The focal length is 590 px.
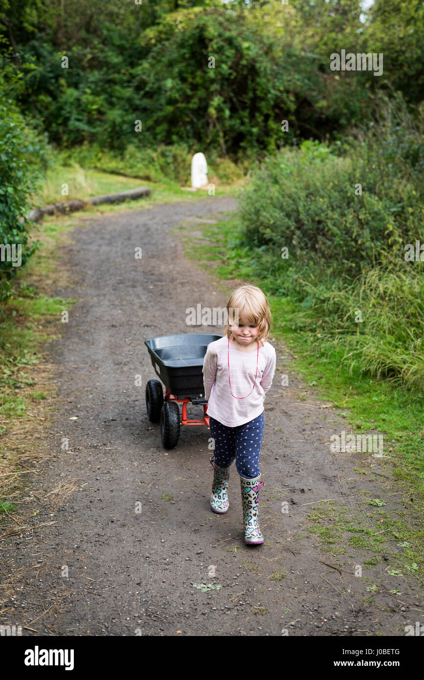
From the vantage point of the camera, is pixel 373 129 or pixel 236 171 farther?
pixel 236 171

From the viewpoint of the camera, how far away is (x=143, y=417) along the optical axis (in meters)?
4.95

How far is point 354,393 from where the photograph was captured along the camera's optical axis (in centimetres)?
524

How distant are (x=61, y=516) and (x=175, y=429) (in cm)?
104

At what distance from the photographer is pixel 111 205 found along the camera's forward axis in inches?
549

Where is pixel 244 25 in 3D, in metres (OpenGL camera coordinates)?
(1.00, 9.56, -17.84)

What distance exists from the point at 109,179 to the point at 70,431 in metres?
13.8

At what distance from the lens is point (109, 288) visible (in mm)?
8406

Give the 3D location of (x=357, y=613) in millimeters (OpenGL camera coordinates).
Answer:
(675, -1264, -2719)

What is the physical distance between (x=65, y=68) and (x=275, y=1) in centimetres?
807

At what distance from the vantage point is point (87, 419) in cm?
488

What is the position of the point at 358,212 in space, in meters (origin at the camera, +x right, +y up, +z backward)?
(1.74, 1.52, -6.98)

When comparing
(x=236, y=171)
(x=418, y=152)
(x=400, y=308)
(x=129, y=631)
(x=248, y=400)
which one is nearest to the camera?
(x=129, y=631)

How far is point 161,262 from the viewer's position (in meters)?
9.61

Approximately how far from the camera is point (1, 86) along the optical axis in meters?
8.34

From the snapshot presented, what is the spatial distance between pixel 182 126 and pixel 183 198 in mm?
4903

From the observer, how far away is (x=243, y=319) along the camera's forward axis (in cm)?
309

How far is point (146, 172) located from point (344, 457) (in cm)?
1502

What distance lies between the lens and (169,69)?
18594 millimetres

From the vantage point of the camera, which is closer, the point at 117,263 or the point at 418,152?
the point at 418,152

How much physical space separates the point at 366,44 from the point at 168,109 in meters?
6.29

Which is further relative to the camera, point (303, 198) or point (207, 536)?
point (303, 198)

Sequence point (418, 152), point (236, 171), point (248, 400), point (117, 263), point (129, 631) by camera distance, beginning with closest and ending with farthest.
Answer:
1. point (129, 631)
2. point (248, 400)
3. point (418, 152)
4. point (117, 263)
5. point (236, 171)
